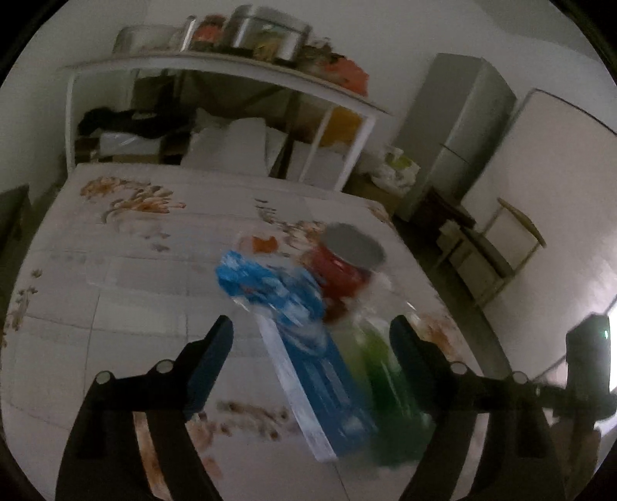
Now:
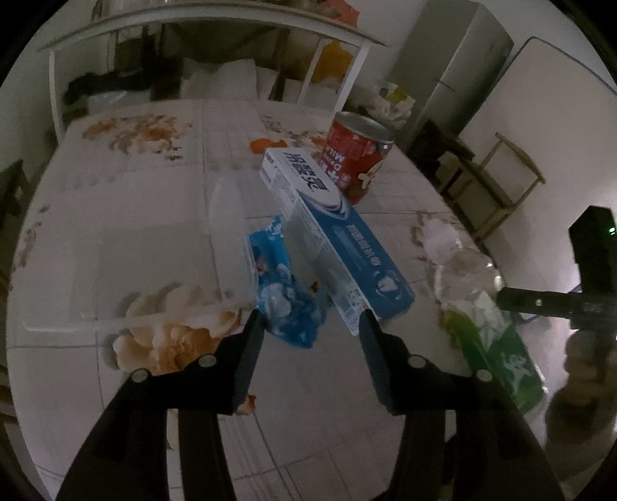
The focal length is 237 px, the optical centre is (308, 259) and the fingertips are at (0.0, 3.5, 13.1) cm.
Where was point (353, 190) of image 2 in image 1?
[334, 310]
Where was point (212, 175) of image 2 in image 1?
[195, 278]
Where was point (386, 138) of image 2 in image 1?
[372, 264]
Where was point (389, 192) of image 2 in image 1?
[377, 296]
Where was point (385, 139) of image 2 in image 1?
[371, 265]
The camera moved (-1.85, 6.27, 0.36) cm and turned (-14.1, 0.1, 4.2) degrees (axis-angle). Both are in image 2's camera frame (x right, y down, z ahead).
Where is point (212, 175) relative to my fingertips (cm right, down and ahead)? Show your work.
Match in image 1: (195, 278)
Lens distortion: too large to triangulate
Depth by eye: about 23.0 cm
Right of the camera: about -10.5 cm
Down from the camera: about -9.2 cm
Offset = (right, down, depth) - fingertips = (-10.5, -9.2, 23.0) - (0.0, 3.5, 13.1) = (-10.5, -12.7, 9.9) cm
Between the fingers? no
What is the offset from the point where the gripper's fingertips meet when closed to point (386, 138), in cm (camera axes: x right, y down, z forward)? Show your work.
Match in image 1: (372, 264)
Lens distortion: too large to triangulate
Depth by eye: about 19.6 cm
Right of the camera: about 7.4 cm
Down from the camera: about -11.6 cm
Offset = (right, down, depth) - fingertips = (7.4, -11.6, 19.6) - (0.0, 3.5, 13.1) = (7.4, -15.1, 6.5) cm
Between the fingers? no
